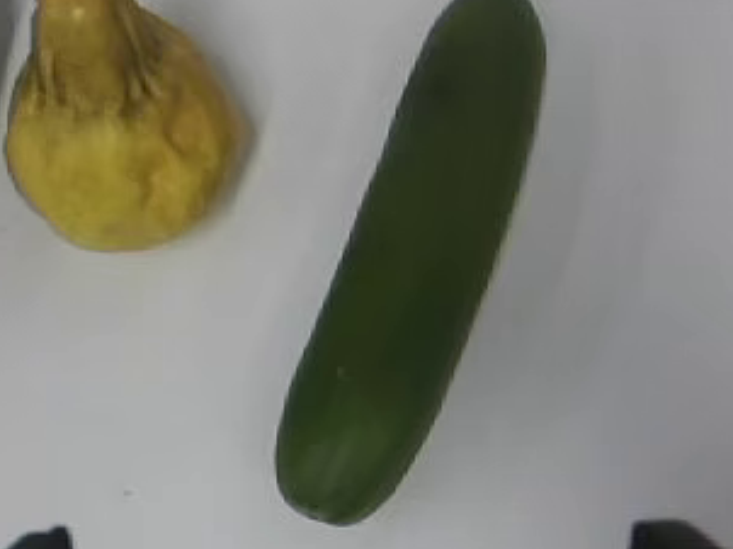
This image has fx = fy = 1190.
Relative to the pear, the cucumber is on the right in the image.
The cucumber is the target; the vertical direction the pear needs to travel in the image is down.
